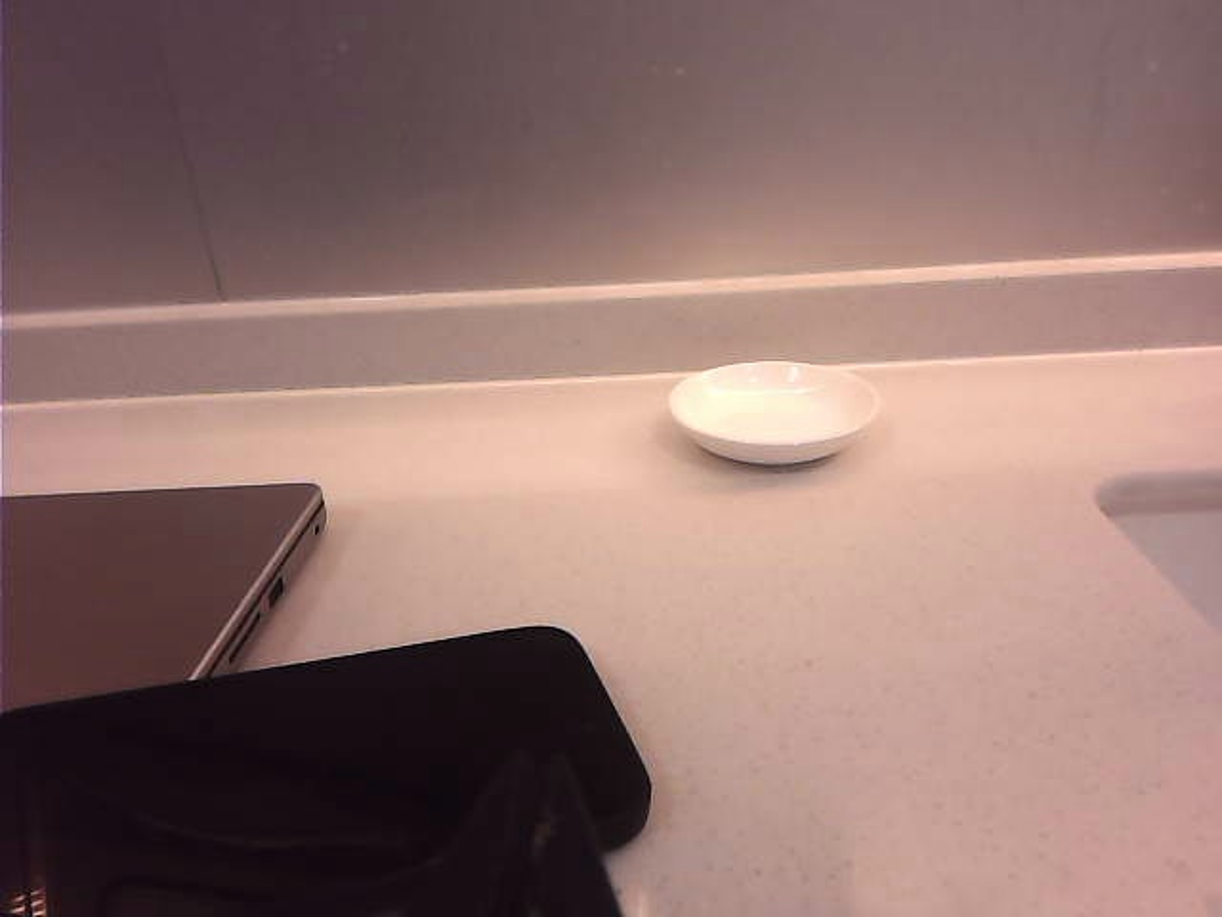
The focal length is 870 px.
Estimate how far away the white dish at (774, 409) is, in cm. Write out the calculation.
Physical span ≈ 9.7 cm
Edge pixels: (671, 414), (879, 414)
Apparent span = 879 - 671 = 208 px
Distance from the camera = focal length · physical span / apparent span = 870 · 9.7 / 208 = 40.6 cm
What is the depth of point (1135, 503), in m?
0.355
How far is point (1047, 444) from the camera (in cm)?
40.7
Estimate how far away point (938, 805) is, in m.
0.223
